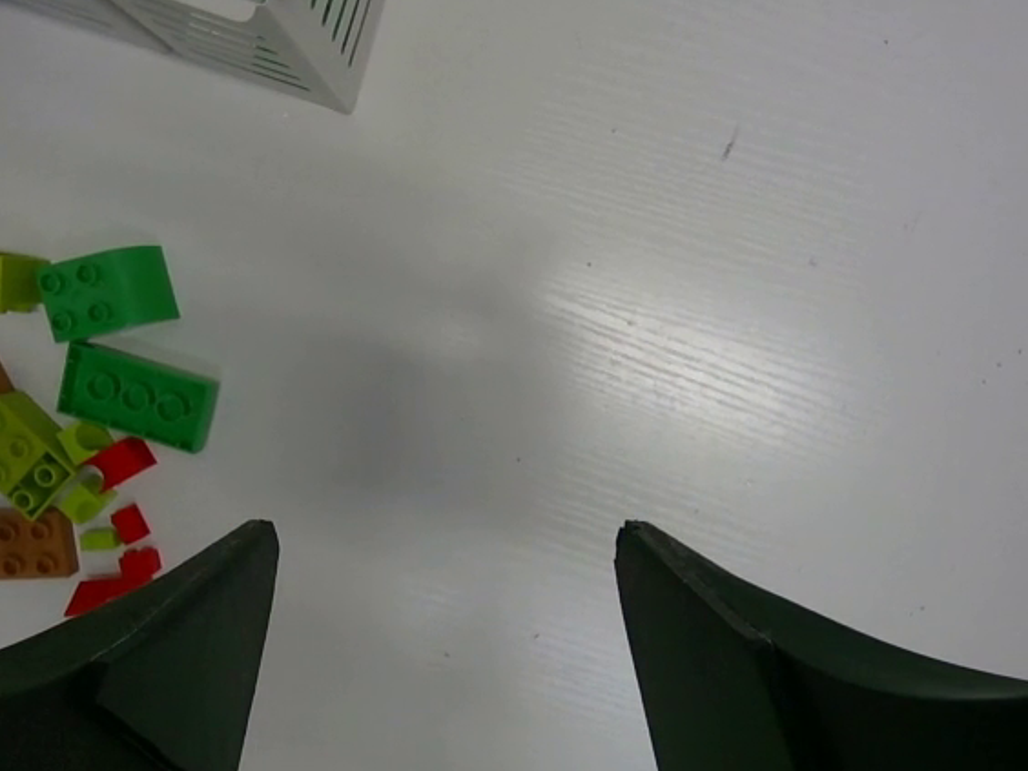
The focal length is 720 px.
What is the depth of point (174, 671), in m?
0.093
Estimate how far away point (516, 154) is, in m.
0.289
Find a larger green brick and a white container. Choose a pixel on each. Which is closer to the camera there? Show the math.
Larger green brick: pixel (135, 394), depth ≈ 30.8 cm
White container: pixel (296, 39), depth ≈ 21.2 cm
Depths: 21.2 < 30.8
Answer: white container
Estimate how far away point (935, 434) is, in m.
0.296
